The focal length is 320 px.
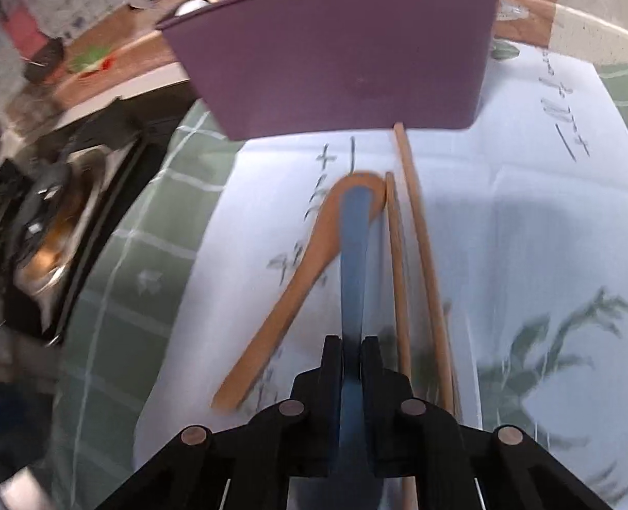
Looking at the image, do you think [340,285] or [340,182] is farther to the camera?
[340,182]

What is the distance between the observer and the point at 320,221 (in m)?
0.165

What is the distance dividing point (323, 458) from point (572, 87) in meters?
0.312

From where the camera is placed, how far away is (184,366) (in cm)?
14.9

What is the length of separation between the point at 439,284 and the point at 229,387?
0.361 feet

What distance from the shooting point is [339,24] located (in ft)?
0.411

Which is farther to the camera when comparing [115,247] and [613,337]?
[115,247]

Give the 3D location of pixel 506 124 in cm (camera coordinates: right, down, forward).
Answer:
(12.6, -8.9, 17.0)

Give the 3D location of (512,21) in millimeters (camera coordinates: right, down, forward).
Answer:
(177, -225, 194)

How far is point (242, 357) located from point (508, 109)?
0.756 feet

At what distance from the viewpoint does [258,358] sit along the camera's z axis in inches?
5.55

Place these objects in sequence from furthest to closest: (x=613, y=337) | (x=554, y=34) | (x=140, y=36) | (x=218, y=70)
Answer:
(x=140, y=36)
(x=554, y=34)
(x=218, y=70)
(x=613, y=337)

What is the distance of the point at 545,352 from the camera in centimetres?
11.0

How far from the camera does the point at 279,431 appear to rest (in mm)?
69

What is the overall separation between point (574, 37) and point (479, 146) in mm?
208

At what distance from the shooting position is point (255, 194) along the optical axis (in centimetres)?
18.8

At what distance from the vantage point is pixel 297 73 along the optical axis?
0.157 m

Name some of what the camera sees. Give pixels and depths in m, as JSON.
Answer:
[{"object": "purple utensil holder", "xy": [337, 63], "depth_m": 0.148}, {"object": "orange spoon", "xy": [296, 285], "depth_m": 0.152}, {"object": "blue spoon", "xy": [356, 243], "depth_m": 0.143}]
